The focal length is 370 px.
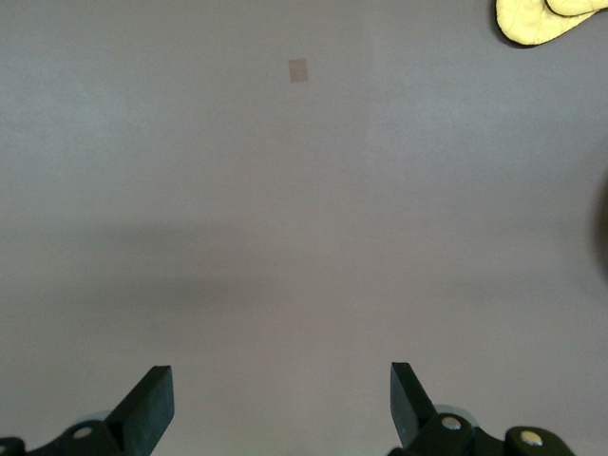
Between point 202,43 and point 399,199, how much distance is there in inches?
13.42

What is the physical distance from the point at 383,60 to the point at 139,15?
32.5cm

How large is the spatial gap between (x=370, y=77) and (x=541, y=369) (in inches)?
20.65

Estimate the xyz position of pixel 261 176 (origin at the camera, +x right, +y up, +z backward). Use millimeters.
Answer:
(-64, 79, -518)

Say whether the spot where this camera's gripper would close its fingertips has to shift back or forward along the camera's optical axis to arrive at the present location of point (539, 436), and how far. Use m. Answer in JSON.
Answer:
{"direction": "back", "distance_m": 0.071}

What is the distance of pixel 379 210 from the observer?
20.83 inches

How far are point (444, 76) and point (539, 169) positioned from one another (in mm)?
191

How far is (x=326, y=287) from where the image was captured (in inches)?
21.71

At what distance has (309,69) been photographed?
49.1cm

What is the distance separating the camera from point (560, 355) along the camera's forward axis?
580mm

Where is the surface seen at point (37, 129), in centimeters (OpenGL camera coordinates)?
(-37.1, 14.1, -50.2)

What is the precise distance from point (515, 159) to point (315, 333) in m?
0.386

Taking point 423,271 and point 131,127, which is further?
point 423,271

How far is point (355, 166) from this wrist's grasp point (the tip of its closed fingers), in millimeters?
392

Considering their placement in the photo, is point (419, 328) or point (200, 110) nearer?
point (200, 110)

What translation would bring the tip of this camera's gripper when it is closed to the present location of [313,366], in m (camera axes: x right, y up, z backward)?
(0.020, -0.149, -0.413)

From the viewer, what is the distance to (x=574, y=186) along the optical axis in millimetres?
526

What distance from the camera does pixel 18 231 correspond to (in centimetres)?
53.0

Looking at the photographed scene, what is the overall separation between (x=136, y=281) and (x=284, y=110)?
13.04 inches

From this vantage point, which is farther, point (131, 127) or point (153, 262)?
point (153, 262)

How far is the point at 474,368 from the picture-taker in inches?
22.92

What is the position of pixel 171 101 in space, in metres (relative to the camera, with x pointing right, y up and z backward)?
(-0.184, 0.178, -0.497)

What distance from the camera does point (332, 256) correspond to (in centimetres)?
54.2

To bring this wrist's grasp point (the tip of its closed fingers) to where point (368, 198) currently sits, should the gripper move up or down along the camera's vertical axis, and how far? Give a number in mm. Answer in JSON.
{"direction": "up", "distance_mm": 111}

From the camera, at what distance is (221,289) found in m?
0.551
